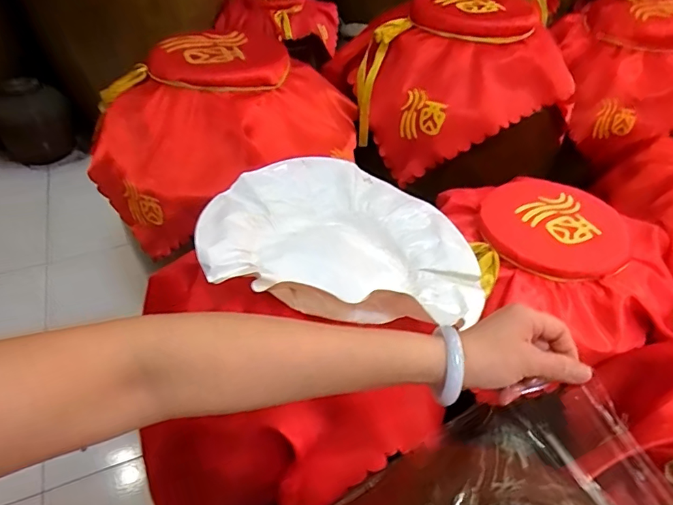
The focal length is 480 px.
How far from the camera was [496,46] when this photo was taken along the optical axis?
2.487 feet

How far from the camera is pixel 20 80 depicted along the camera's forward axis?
4.207 feet

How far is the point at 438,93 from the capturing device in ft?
2.466

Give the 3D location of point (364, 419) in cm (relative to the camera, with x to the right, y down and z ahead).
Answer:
(2.8, 16.9, 48.6)

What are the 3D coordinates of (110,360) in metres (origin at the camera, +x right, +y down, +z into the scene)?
(-0.133, 0.063, 0.282)

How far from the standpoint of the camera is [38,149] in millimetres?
1398

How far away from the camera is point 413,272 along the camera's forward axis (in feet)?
2.055

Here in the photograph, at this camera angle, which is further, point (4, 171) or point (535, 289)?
point (4, 171)

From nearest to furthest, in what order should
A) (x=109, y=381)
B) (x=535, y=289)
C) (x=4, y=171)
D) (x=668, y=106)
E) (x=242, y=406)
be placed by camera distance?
(x=109, y=381) < (x=242, y=406) < (x=535, y=289) < (x=668, y=106) < (x=4, y=171)

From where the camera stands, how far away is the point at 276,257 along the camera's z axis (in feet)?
1.961

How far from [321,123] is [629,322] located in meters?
0.515

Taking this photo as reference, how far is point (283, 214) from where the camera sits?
64.7 centimetres

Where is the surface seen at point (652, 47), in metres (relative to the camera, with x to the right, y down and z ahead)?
(0.600, -0.389, 0.906)

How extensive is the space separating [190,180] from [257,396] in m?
0.438

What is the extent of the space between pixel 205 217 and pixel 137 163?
7.11 inches

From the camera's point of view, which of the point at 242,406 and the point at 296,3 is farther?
the point at 296,3

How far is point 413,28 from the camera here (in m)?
0.784

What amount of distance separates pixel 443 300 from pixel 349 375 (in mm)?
274

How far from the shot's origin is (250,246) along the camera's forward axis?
589 millimetres

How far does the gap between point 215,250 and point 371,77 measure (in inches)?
17.72

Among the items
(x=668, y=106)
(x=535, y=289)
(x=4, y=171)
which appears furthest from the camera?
(x=4, y=171)

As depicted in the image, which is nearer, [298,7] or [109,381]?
[109,381]

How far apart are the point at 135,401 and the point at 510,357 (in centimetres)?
25.9
